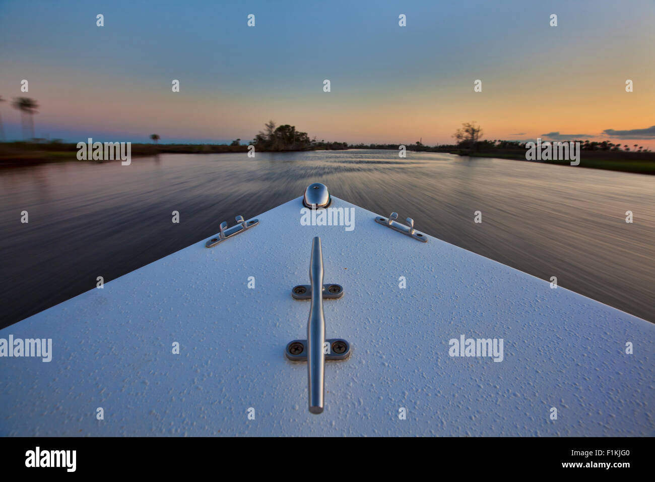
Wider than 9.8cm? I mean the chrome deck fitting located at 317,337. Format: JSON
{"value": false}
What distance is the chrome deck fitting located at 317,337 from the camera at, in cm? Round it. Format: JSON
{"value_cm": 29}
